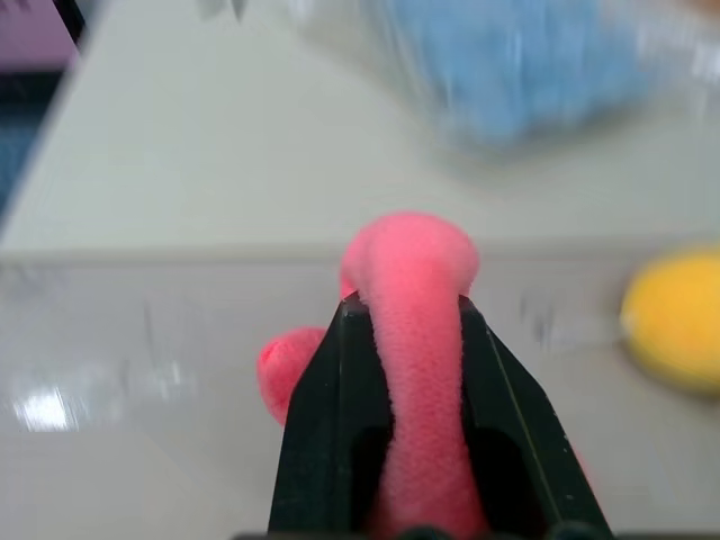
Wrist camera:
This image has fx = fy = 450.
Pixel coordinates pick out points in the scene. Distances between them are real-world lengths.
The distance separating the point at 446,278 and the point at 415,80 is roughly 246 mm.
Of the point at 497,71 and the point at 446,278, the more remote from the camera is the point at 497,71.
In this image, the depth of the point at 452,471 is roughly 59 mm.
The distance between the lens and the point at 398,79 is 306 mm.
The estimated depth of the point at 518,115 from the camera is 268 mm.
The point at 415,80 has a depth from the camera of 285 mm.
